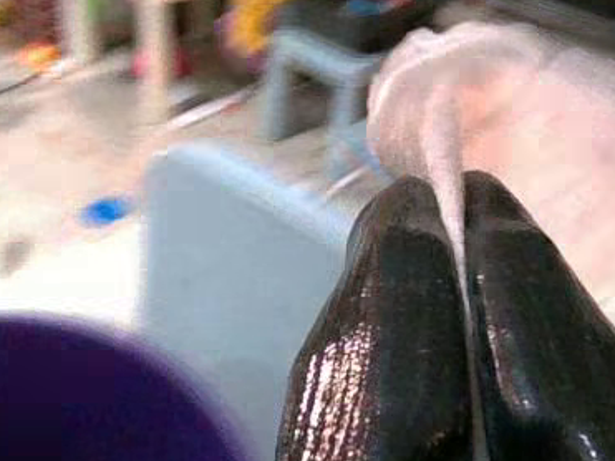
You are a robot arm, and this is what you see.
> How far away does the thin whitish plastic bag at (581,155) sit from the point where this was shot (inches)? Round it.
4
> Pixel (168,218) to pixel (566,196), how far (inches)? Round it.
14
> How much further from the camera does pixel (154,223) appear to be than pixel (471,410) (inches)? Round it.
15
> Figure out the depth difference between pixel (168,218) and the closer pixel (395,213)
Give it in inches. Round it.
14
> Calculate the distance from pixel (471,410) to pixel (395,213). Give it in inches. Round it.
1
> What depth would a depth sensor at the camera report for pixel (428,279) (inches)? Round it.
3
